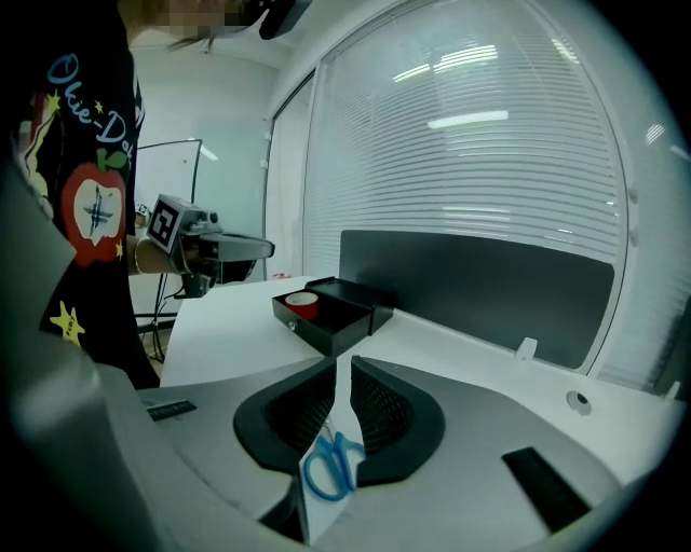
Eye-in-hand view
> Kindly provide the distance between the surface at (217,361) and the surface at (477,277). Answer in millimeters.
617 millimeters
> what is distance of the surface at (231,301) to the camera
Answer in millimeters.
507 millimeters
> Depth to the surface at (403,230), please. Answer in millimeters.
536 millimeters
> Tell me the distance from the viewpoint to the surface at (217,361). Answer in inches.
9.6 inches
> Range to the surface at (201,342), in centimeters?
28.0 centimeters
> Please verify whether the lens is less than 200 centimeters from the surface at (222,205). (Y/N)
Y
